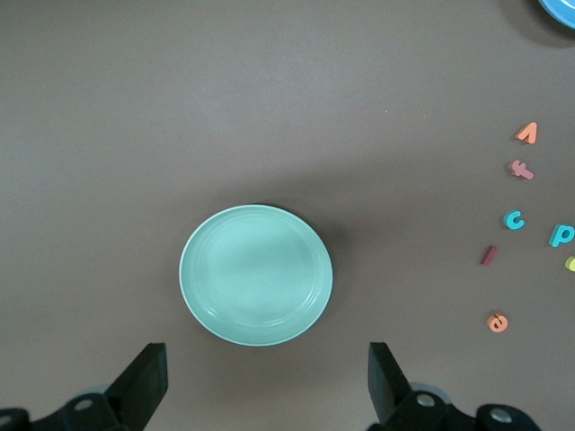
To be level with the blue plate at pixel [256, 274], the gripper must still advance 302 mm.
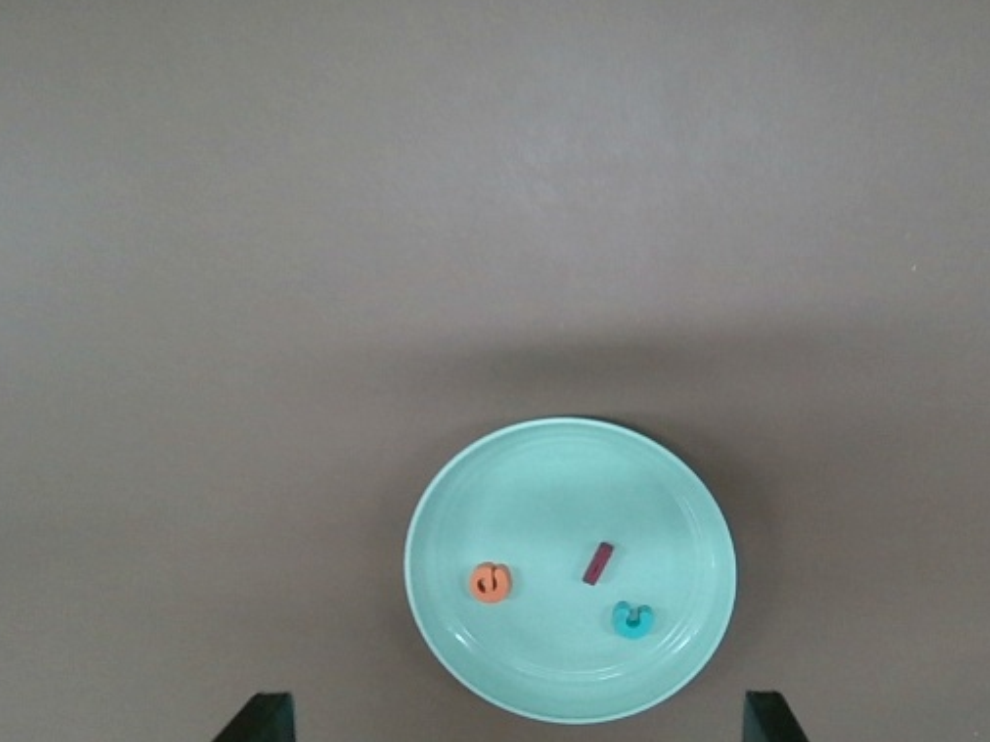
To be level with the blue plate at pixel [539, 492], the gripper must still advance 297 mm.
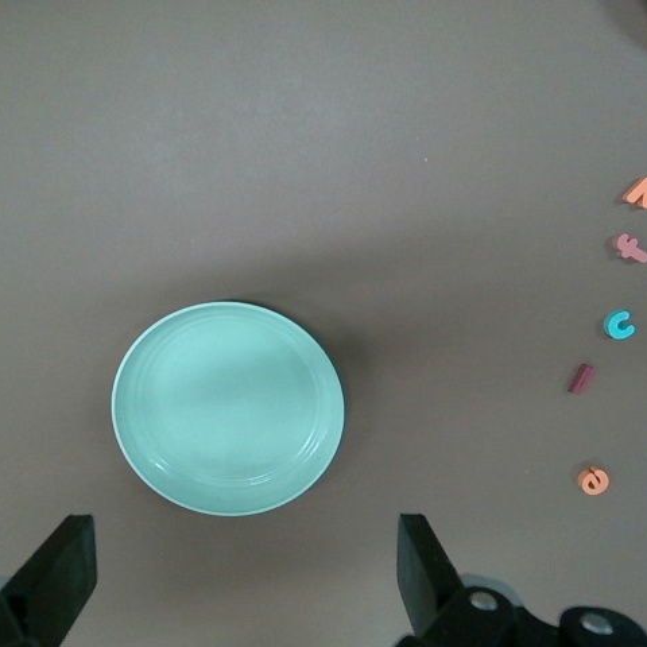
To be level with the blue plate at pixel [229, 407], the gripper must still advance 298 mm.
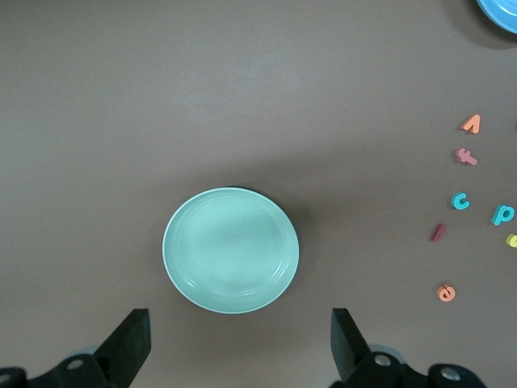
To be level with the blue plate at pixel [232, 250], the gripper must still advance 307 mm.
